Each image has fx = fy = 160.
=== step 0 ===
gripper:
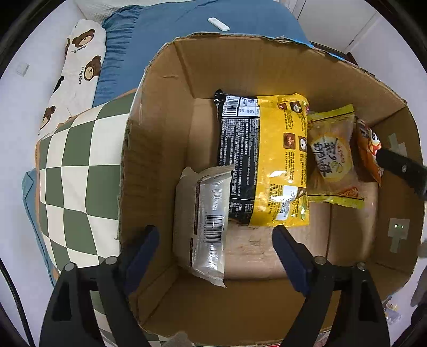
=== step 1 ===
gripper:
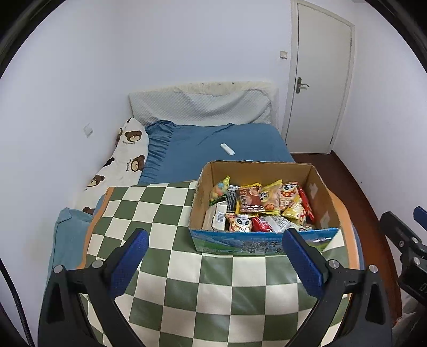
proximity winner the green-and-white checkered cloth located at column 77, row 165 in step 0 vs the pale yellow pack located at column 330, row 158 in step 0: The pale yellow pack.
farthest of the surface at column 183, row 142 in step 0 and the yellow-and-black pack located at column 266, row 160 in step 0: The surface at column 183, row 142 in step 0.
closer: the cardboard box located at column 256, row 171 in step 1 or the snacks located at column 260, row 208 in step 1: The snacks.
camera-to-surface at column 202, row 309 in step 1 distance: 28.1 cm.
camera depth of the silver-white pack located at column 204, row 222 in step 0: 13.7 cm.
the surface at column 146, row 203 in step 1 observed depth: 49.3 cm.
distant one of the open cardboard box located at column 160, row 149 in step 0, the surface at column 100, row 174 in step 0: The surface at column 100, row 174 in step 0.
